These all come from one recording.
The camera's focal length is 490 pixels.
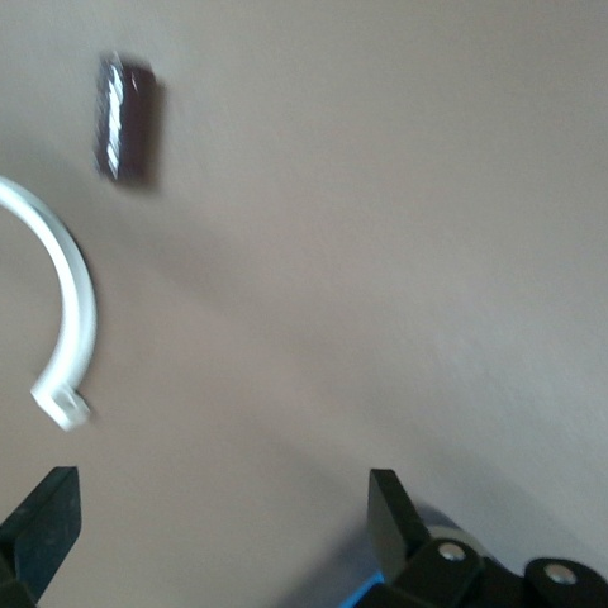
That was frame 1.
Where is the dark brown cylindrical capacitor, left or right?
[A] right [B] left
B
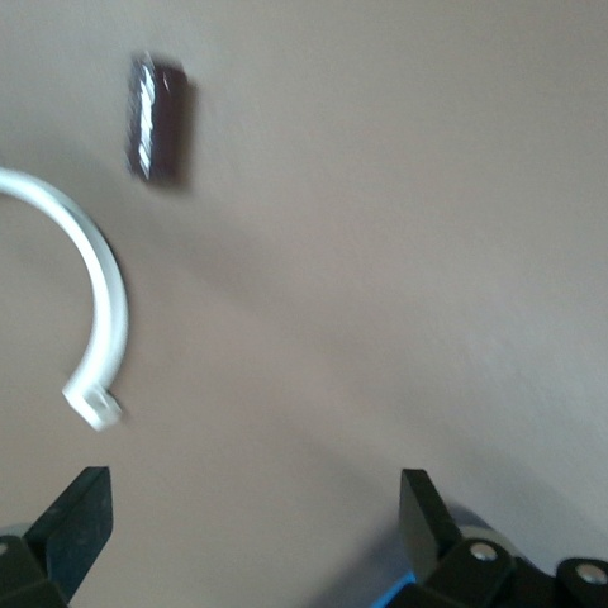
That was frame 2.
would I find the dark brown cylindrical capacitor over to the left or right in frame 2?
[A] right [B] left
B
